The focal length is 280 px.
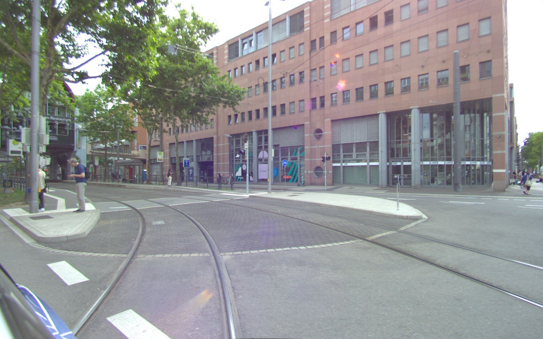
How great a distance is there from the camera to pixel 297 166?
32.8 m

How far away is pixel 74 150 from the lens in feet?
149

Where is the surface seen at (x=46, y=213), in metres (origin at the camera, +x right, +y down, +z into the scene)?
(-8.41, 1.68, 10.75)

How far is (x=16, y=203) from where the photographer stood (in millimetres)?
13792

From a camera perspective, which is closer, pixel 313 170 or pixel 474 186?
pixel 474 186

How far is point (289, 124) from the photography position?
32985mm

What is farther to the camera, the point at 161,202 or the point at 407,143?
the point at 407,143

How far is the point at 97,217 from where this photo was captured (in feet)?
29.9

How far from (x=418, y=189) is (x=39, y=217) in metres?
23.7

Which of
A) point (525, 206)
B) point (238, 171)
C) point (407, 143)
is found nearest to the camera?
point (525, 206)

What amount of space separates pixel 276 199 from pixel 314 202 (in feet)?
9.43

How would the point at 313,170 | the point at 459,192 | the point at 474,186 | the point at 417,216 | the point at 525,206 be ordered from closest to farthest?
1. the point at 417,216
2. the point at 525,206
3. the point at 459,192
4. the point at 474,186
5. the point at 313,170

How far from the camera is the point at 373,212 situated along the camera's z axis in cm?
997

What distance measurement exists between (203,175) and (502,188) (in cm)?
3864

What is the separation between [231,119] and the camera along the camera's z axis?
3991 centimetres

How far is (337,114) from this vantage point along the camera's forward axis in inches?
1138

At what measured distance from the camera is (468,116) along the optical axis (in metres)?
24.5

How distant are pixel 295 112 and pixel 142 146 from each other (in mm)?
46780

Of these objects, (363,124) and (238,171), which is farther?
(238,171)

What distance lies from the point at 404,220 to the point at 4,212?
14.8m

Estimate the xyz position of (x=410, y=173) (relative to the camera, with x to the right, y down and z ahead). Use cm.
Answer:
(1465, 43, 2888)

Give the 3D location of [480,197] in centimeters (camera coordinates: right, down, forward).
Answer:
(1163, 156, 1538)

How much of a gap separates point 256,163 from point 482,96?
2403 centimetres
